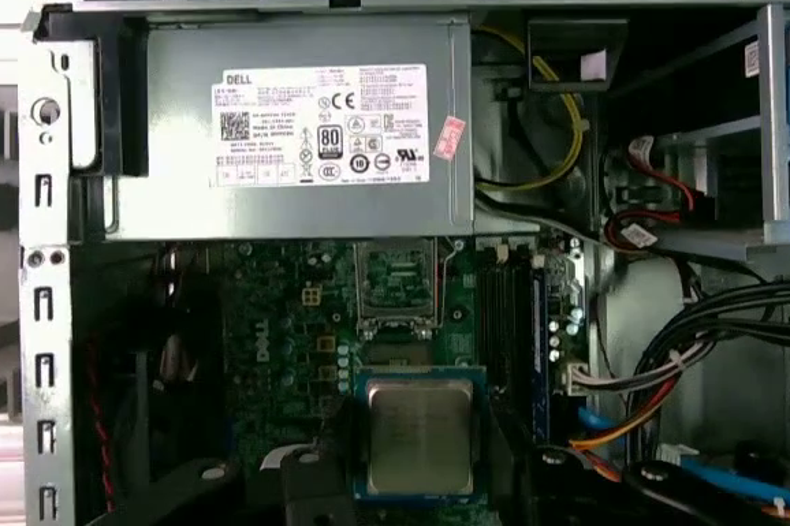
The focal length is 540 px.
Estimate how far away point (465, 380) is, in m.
0.149
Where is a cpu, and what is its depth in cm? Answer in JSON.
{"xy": [420, 433], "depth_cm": 14.7}
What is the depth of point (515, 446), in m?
0.118
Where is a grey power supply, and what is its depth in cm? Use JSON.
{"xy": [295, 131], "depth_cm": 19.5}
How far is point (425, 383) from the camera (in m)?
0.148
